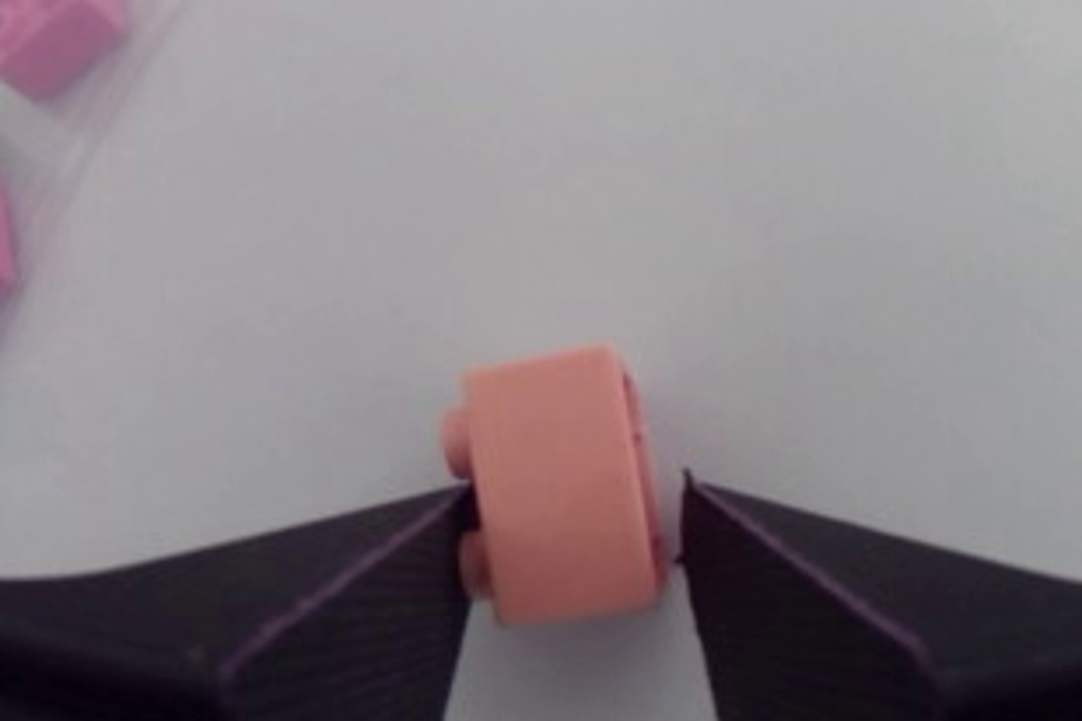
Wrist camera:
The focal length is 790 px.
**Question:** Not the length, the width: how wide is the salmon-orange duplo brick at (558, 481)? (in cm) Reply in plain English.
**Answer:** roughly 2.1 centimeters

**Question:** How long is the salmon-orange duplo brick at (558, 481) in actual size? (in cm) Reply in plain English.
**Answer:** 3.2 centimeters, roughly.

**Question:** What's the distance from my viewpoint to the salmon-orange duplo brick at (558, 481)? (in cm) Reply in plain English.
**Answer:** It's roughly 9.0 centimeters from the lens.

